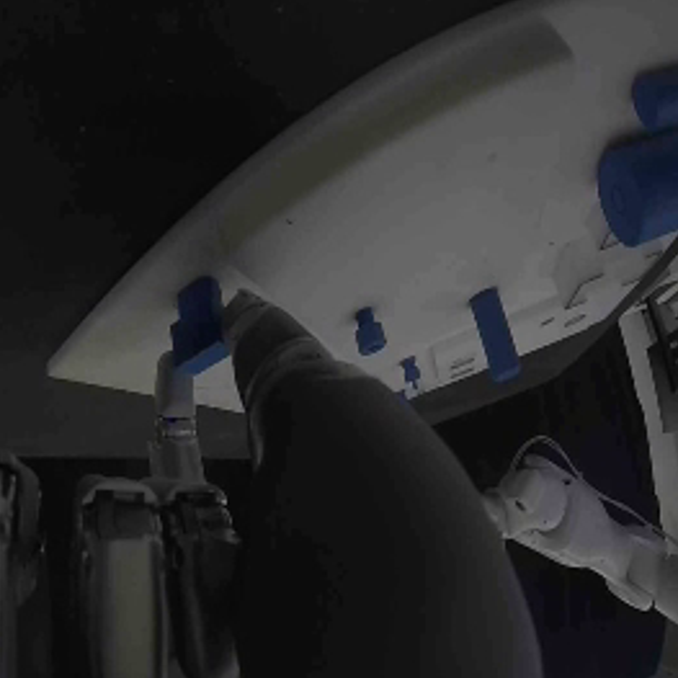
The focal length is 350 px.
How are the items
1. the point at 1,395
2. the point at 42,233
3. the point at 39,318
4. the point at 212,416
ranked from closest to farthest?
the point at 42,233 → the point at 39,318 → the point at 1,395 → the point at 212,416

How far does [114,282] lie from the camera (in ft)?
0.389

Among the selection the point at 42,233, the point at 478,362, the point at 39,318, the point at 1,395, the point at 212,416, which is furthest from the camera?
the point at 478,362

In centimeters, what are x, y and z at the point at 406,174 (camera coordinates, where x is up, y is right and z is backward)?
(3.8, 2.0, -10.1)

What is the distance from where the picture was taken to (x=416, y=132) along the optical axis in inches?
3.54

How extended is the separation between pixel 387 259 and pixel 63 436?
256mm

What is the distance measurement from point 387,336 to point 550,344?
356 millimetres

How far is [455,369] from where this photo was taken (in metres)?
0.351

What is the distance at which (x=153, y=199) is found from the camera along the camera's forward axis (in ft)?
0.329

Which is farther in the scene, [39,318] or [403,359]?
[403,359]

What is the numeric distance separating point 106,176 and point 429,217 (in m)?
0.102

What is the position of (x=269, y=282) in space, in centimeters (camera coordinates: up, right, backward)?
(1.6, -2.4, -12.0)

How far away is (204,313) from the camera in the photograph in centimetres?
12.2

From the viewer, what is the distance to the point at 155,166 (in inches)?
3.61

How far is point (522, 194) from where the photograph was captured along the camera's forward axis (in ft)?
0.402

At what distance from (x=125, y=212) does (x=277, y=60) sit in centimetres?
6.1

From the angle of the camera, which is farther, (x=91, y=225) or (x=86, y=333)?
(x=86, y=333)

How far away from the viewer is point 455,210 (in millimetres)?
120

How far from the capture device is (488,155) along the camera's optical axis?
4.04 inches

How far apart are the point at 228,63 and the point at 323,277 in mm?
68

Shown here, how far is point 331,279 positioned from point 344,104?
5.3cm

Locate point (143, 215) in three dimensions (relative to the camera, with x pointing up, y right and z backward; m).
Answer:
(0.037, -0.062, -0.103)

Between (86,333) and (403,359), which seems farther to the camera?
(403,359)
